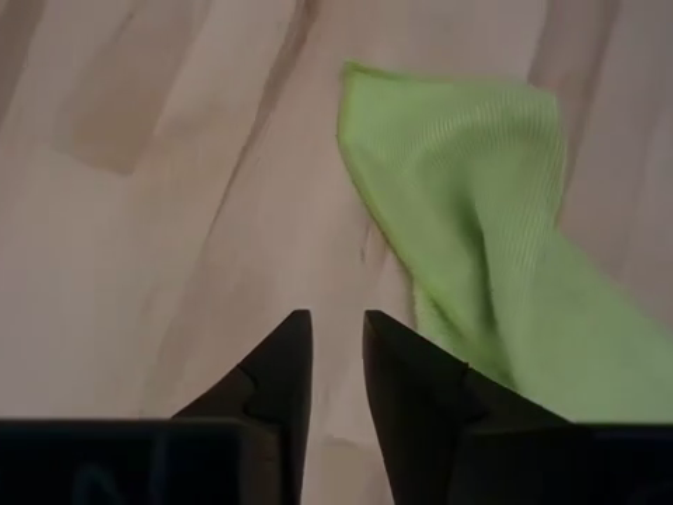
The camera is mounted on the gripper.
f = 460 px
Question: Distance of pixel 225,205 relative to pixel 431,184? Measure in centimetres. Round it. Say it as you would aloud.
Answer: Eleven centimetres

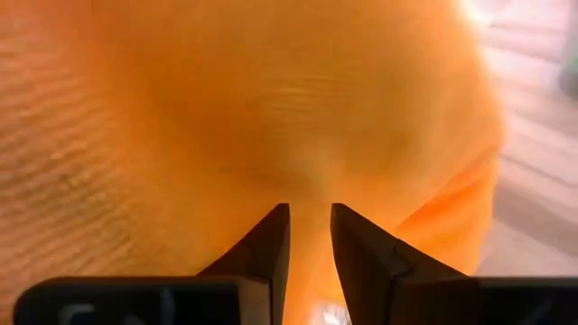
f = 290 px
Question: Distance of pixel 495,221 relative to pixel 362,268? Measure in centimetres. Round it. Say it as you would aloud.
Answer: Twenty-one centimetres

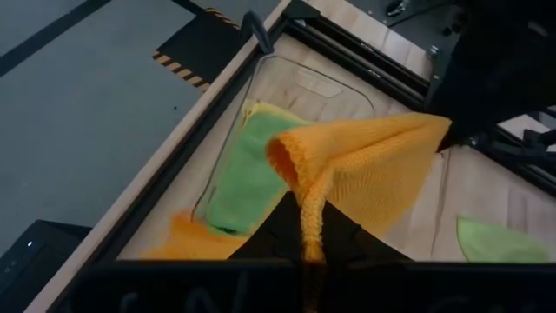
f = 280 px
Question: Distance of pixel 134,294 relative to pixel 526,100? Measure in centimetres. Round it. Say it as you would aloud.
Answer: Fifteen centimetres

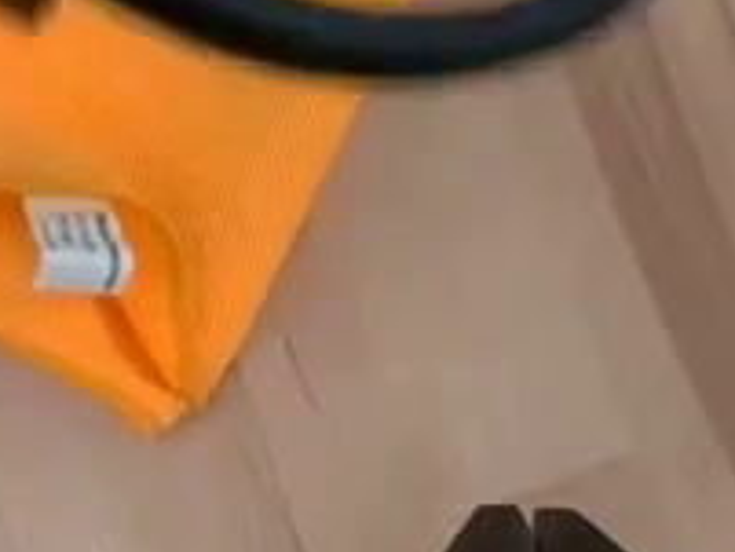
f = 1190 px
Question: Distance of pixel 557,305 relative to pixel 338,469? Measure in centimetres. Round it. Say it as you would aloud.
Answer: Seven centimetres

